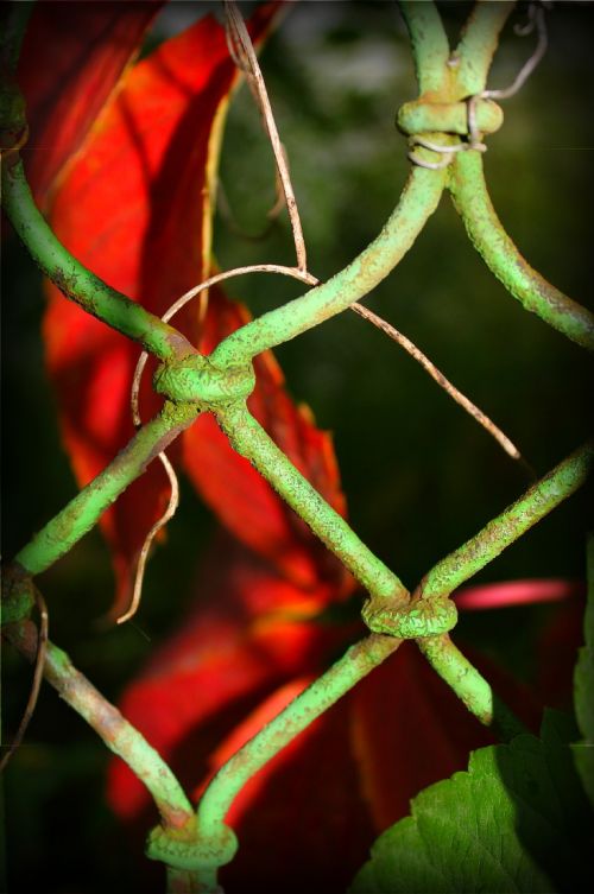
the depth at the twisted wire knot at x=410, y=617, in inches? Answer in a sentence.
The twisted wire knot at x=410, y=617 is at a depth of 7.7in.
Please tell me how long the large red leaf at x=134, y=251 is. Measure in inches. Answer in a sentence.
Tip to tip, the large red leaf at x=134, y=251 measures about 3.4in.
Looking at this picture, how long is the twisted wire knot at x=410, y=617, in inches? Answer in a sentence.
In the real world, the longest dimension of the twisted wire knot at x=410, y=617 is about 0.5in.
